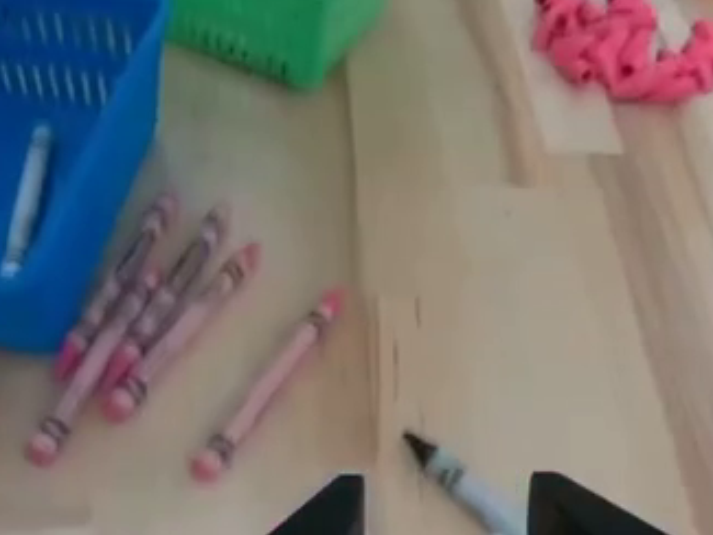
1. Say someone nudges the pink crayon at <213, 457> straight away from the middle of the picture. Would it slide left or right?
left
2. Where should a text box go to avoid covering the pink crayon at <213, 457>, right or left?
right
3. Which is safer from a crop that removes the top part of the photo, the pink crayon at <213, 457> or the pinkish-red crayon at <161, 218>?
the pink crayon
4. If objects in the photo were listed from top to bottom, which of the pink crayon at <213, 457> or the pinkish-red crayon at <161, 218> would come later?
the pink crayon
